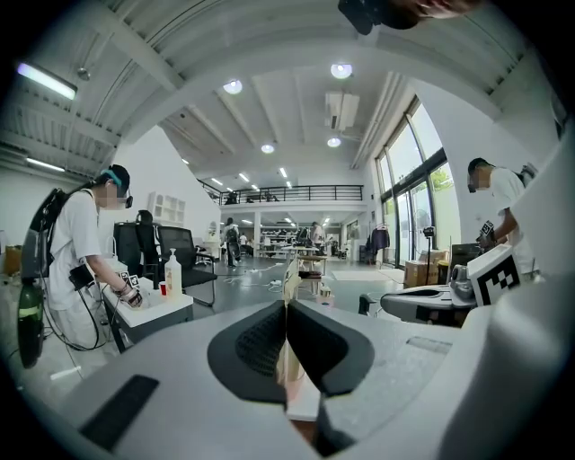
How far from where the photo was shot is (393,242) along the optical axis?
390.4 centimetres

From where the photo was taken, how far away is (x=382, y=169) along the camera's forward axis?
446.5 centimetres

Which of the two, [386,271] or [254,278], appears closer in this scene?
[254,278]

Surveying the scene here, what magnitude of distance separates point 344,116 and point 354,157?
2381 millimetres

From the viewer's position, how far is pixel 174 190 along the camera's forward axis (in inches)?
115.15

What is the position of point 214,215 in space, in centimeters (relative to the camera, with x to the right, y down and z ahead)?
(-265.8, -57.1, 465.8)

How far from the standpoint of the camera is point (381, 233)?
4031mm

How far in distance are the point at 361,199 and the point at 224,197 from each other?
22.384ft

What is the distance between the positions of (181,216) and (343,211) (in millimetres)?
6030

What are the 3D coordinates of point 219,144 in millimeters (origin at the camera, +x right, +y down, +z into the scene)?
(-3322, -4325, 5711)

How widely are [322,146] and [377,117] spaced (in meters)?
3.085

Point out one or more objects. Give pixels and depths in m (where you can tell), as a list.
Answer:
- strip lamp (43, 81)
- railed mezzanine (288, 192): 6.435 m
- white ceiling (269, 54)

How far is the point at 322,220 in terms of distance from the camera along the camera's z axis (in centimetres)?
653.9

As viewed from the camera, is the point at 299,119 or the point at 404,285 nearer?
the point at 404,285

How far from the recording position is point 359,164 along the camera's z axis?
18.068 feet

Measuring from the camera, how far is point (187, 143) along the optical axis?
5.052m

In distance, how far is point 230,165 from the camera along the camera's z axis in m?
6.474

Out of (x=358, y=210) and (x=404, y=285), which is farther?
(x=358, y=210)
